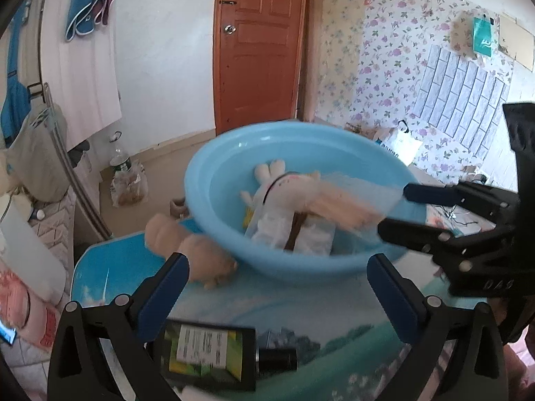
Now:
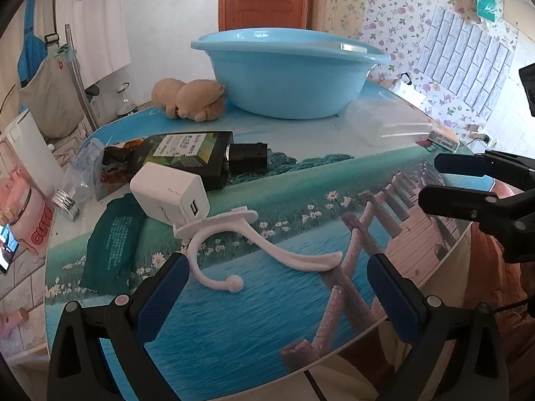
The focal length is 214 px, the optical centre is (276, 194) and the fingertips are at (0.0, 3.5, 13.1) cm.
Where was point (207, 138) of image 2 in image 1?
[230, 342]
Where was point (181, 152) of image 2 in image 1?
[207, 359]
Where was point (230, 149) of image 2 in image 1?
[260, 355]
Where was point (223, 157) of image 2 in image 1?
[254, 367]
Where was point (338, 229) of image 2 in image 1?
out of view
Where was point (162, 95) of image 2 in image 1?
[158, 248]
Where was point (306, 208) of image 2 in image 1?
[330, 394]
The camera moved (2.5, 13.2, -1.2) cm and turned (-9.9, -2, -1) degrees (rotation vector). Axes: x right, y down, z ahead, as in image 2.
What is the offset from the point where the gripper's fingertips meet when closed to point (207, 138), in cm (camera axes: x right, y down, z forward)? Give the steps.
In image 1: (230, 342)
Lens distortion: too large to triangulate
Estimated depth ≈ 16.1 cm
Right of the camera ≈ -5.6 cm
Down from the camera ≈ -4.5 cm
From the fingertips = (right, down, depth) − fingertips = (-5.6, -4.5, 16.1) − (0.0, 3.5, 13.1) = (-5.6, -8.0, 3.0) cm
Between the fingers? no
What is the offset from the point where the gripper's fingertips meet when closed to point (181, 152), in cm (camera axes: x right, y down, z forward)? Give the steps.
In image 1: (207, 359)
Lens distortion: too large to triangulate
Estimated depth ≈ 14.9 cm
Right of the camera ≈ -7.2 cm
Down from the camera ≈ -3.2 cm
From the fingertips = (right, down, depth) − fingertips = (-7.2, -3.2, 14.9) − (0.0, 3.5, 13.1) = (-7.2, -6.7, 1.8) cm
Between the fingers? no
